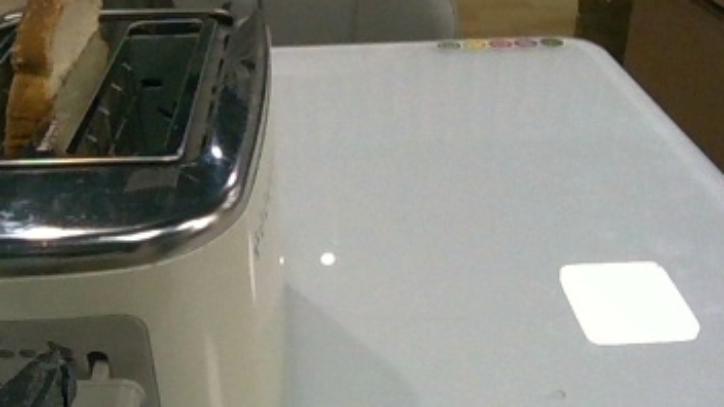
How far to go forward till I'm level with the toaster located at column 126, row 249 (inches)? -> 5.2 inches more.
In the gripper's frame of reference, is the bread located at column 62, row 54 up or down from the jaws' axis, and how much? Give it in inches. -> The up/down offset of the bread located at column 62, row 54 from the tool axis, in the gripper's frame, is 2.4 inches down.
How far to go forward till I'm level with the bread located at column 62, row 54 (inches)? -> 10.0 inches more.
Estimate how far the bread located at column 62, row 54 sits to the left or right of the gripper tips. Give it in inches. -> Roughly 4.5 inches left.
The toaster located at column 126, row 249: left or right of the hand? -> Should be left.
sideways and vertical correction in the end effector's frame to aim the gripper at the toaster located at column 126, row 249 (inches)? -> Move the gripper 2.6 inches left and 3.1 inches down.
